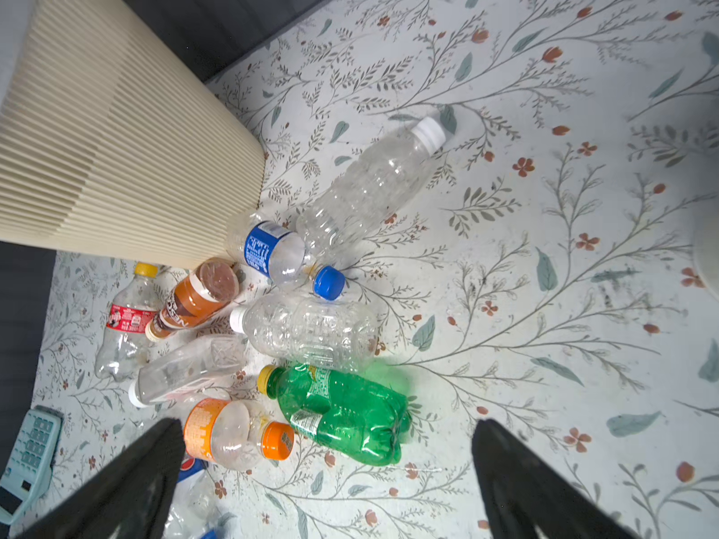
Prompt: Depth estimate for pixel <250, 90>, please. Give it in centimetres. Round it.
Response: about 46 cm

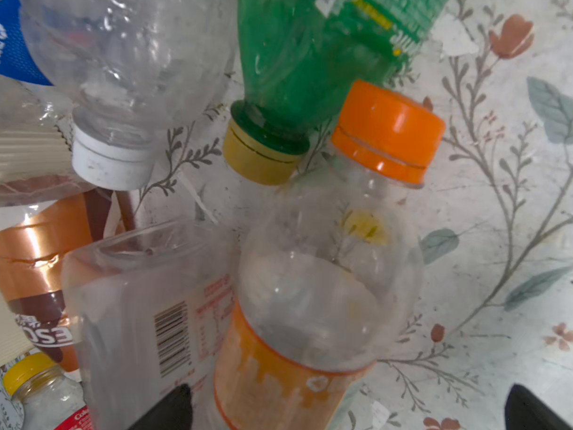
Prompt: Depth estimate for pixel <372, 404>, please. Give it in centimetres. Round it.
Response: about 15 cm

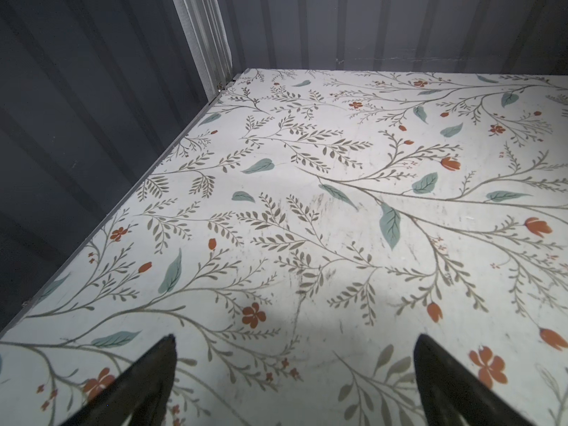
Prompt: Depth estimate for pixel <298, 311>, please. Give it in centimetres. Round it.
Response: about 15 cm

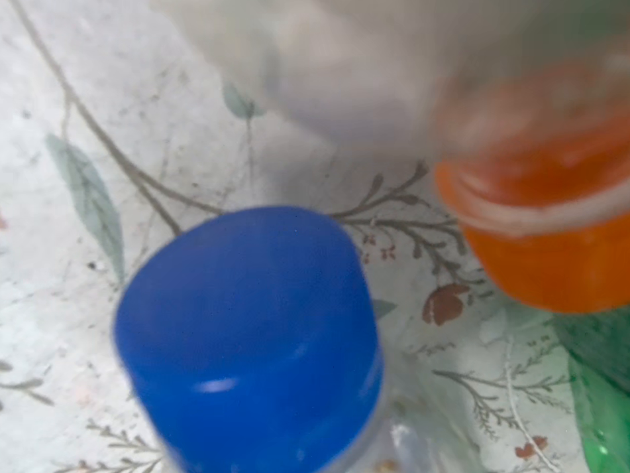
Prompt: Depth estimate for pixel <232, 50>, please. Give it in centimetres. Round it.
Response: about 7 cm

